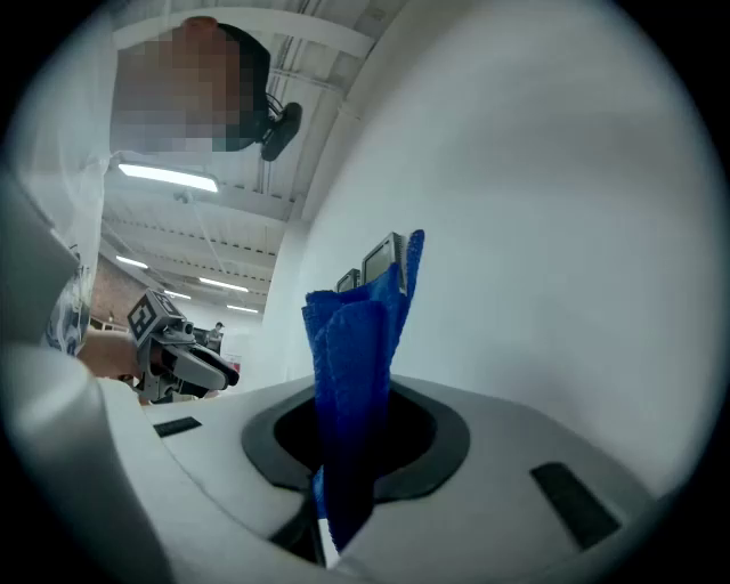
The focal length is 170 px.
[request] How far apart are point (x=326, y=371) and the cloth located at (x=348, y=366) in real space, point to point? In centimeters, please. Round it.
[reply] ~1 cm.
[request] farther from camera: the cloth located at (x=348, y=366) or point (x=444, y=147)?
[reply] Point (x=444, y=147).
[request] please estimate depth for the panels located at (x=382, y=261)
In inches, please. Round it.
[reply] ~10 in.
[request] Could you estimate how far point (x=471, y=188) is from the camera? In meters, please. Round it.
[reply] ~0.13 m.
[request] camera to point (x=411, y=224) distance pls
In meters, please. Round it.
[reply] ~0.21 m.
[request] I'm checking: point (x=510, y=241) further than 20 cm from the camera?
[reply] Nope.
